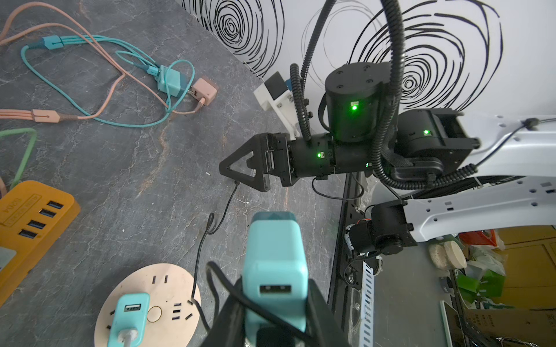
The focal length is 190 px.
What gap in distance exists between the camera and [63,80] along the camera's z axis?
0.950ft

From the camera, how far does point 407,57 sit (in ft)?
1.53

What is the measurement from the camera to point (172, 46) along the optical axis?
43.4cm

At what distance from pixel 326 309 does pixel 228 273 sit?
26.8 cm

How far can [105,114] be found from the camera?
0.988ft

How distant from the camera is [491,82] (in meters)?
0.44

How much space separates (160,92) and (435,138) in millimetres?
439

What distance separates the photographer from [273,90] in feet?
0.86

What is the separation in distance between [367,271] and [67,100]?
645mm

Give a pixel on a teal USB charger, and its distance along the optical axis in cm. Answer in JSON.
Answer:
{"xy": [275, 255], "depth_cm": 7.7}

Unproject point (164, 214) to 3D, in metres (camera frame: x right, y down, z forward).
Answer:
(-0.166, 0.054, 0.289)

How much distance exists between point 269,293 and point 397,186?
0.682ft

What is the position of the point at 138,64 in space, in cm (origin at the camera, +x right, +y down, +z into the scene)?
(-23.8, -18.3, 33.6)

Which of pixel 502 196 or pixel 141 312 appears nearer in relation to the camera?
pixel 141 312

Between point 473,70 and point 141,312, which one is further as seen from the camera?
point 473,70

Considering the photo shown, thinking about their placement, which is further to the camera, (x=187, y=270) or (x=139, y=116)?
(x=139, y=116)

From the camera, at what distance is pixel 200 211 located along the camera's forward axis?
12.56 inches

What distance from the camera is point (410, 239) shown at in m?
0.36
